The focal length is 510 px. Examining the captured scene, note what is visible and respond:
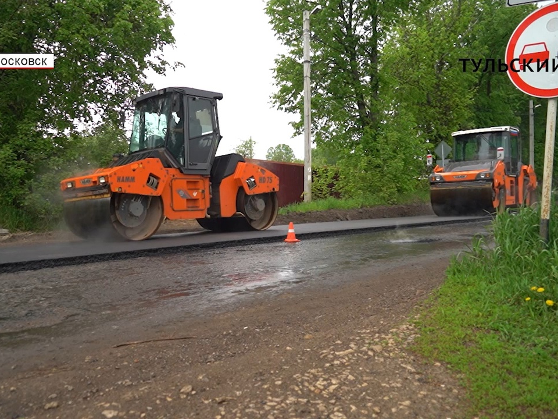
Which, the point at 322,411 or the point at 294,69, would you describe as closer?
the point at 322,411

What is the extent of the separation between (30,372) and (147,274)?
328cm

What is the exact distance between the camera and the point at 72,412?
2.59m

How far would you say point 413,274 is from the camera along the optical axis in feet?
20.8

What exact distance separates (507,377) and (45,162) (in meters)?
11.4

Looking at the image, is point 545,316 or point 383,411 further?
point 545,316

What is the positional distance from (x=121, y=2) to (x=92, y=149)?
5.92 metres

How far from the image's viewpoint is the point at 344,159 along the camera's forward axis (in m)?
21.8

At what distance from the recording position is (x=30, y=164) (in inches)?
462

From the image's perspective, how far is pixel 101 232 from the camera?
10.1m

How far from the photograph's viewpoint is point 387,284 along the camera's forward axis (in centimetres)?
575

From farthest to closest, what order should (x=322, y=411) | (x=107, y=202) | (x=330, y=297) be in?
(x=107, y=202) → (x=330, y=297) → (x=322, y=411)

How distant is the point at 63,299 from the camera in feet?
16.7

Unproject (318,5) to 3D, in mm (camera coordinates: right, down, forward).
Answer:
(1693, -8859, 22372)

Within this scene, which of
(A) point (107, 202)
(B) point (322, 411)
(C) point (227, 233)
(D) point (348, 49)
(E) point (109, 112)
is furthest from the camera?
(D) point (348, 49)

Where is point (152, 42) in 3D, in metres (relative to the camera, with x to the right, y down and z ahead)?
(-4.24, -5.58, 16.91)

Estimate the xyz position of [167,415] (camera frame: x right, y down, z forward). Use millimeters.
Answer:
(-569, 1044, 2569)

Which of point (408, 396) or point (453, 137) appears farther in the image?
point (453, 137)

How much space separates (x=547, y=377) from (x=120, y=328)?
3.05 metres

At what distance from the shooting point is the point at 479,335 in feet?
11.8

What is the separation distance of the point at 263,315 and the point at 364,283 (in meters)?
1.75

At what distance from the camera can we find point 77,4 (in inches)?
527

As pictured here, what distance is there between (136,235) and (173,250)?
6.10ft
